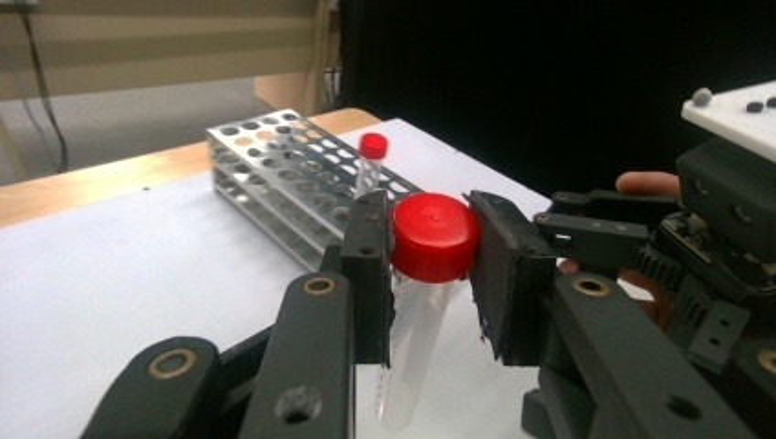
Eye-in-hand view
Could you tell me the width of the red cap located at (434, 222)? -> 2.0 centimetres
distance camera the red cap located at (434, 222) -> 9.5 centimetres
